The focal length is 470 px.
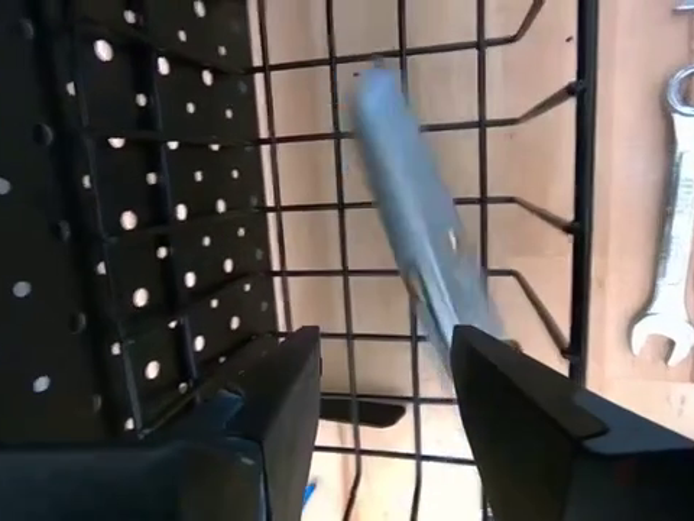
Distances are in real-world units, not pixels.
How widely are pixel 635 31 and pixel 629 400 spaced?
0.159 meters

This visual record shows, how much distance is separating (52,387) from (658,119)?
0.233 m

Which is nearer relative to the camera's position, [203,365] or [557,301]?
[203,365]

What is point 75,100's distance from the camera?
0.133 meters

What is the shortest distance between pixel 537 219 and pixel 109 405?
0.183 metres

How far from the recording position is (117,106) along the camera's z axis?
146 millimetres

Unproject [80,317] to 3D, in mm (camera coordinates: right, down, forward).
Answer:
(-76, 16, 134)

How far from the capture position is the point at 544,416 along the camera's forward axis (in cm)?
6.7

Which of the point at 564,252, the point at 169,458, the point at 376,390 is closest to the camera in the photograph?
the point at 169,458

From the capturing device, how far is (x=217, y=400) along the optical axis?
0.068 metres

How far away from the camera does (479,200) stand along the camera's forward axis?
211mm

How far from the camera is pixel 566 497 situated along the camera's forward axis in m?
0.062

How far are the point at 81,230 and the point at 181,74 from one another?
2.86 inches

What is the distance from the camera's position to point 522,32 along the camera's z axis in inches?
7.63

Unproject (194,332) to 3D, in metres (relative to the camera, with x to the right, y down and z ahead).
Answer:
(-0.058, 0.027, 0.179)

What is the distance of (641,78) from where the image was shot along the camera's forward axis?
0.611 ft

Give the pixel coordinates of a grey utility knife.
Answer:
(417, 233)

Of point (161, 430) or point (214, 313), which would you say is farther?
point (214, 313)
